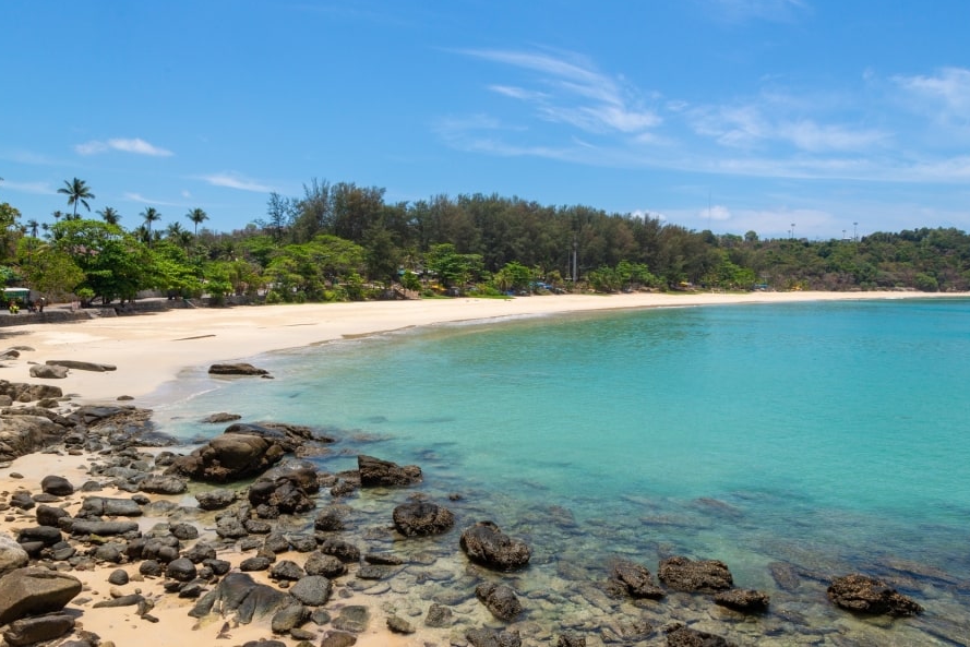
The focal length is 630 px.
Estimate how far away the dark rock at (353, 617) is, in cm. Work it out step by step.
Edge pixels: (332, 620), (369, 620)
True size ~ 37.3 cm
Size in pixels = 369 - 332 = 37 px
Distance from the camera = focal length * true size / size in pixels = 630 * 37.3 / 37 = 635.1 cm
